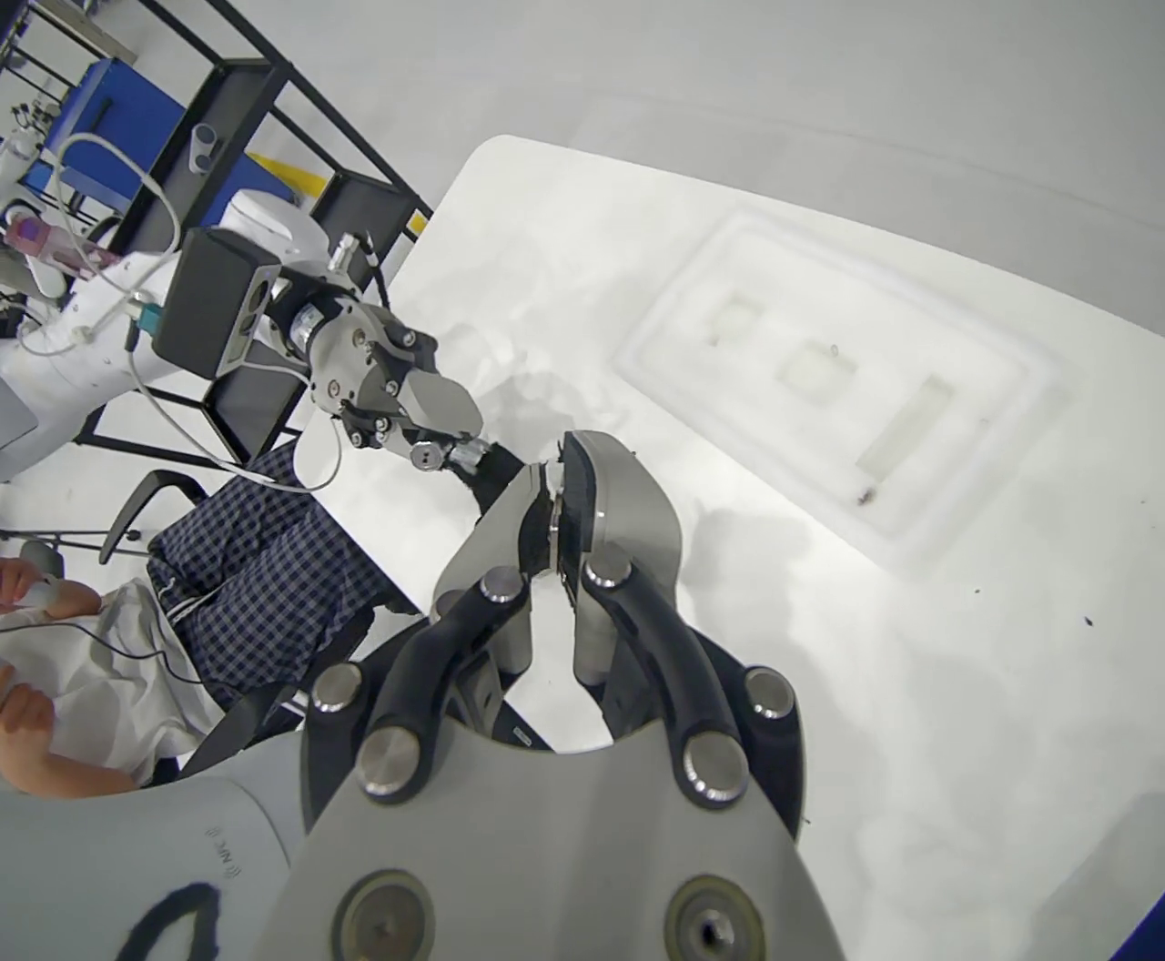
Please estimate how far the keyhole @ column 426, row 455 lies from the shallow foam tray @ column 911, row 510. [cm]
I get 37.3 cm.
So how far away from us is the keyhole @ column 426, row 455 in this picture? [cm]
Depth: 27.1 cm.
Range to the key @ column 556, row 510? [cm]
I'd estimate 12.1 cm.
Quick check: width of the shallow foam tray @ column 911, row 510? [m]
That'd be about 0.221 m.
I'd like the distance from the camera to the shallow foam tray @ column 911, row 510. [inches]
Roughly 13.2 in from the viewpoint.
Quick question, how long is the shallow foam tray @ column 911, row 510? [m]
Best guess, 0.341 m.
